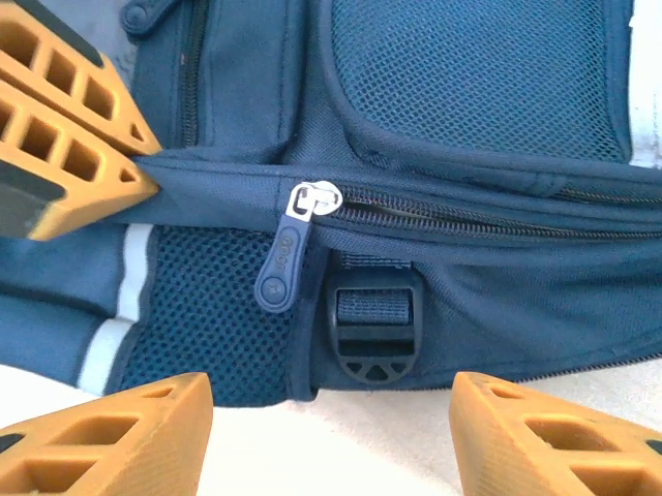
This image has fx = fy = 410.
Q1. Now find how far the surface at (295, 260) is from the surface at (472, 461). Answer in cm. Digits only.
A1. 6.9

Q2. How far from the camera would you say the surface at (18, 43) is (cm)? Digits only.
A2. 10.2

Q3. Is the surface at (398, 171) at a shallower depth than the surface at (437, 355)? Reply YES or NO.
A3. YES

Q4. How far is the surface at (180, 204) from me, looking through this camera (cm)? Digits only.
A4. 13.8

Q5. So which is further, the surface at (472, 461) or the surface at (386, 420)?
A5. surface at (386, 420)

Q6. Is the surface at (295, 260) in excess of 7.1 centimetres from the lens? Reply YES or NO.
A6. YES

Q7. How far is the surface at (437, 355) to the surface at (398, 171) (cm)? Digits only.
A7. 6.9

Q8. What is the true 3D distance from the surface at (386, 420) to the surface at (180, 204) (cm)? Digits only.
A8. 11.9

